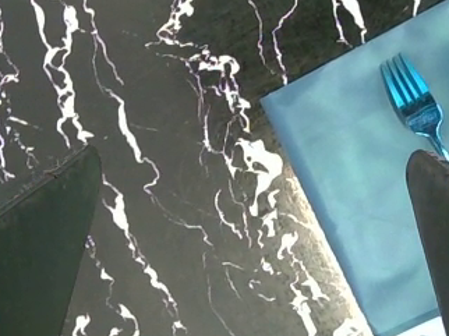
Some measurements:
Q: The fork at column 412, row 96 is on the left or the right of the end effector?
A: right
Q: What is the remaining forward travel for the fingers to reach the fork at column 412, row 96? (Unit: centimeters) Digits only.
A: 15.9
